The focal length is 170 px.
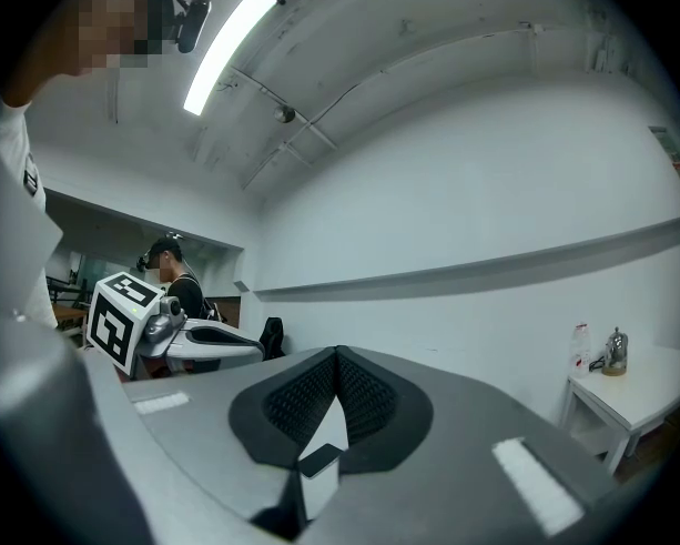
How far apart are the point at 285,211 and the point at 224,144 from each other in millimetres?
1408

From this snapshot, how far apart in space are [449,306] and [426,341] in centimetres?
26.5

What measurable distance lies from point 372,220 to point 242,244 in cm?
222.1

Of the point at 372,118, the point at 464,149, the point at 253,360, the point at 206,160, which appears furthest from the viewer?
the point at 206,160

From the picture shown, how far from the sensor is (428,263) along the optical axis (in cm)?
94.0

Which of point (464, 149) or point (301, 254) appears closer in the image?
point (464, 149)

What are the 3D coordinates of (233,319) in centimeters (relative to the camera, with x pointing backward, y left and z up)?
(-325.7, 233.5, -104.4)

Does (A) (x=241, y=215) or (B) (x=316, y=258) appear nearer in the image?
(B) (x=316, y=258)

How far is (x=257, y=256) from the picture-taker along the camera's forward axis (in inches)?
98.91

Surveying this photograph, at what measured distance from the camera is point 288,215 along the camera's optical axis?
6.867ft

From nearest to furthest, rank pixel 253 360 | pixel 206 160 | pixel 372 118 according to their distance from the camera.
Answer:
pixel 253 360 < pixel 372 118 < pixel 206 160

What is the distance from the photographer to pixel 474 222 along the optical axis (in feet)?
2.60

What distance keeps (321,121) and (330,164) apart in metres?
0.50

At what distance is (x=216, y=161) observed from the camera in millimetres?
2007

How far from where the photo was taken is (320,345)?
1548mm

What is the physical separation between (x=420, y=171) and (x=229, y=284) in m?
4.18

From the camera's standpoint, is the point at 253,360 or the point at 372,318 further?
the point at 372,318

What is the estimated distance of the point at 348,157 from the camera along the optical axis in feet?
5.11

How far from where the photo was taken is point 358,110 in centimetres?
128.2

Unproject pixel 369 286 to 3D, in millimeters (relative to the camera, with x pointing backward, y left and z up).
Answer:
(-1318, -239, -116)

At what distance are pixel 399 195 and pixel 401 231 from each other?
0.955 feet

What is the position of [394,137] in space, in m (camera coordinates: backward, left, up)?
(-1.221, -0.501, 1.233)

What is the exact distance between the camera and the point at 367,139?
1424 mm
